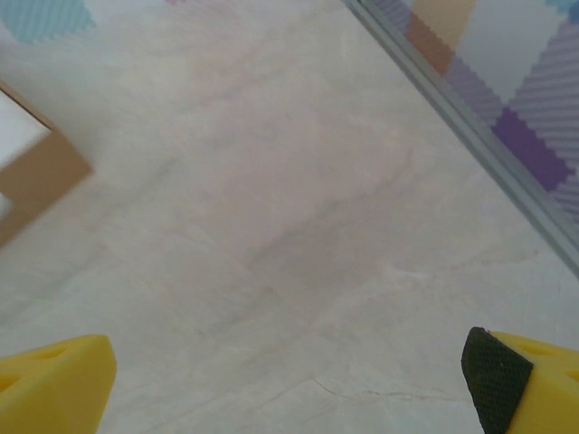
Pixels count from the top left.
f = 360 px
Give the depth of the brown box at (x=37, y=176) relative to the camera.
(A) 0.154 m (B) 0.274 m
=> (B) 0.274 m
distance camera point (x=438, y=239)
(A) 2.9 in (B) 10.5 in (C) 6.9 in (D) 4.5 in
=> (B) 10.5 in
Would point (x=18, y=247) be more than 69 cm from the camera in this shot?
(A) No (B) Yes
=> (A) No
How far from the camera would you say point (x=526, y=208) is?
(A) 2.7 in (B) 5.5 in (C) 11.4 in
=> (C) 11.4 in
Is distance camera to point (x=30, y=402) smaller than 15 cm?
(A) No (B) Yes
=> (B) Yes
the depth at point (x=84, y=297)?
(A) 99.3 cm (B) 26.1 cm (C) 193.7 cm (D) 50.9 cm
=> (B) 26.1 cm
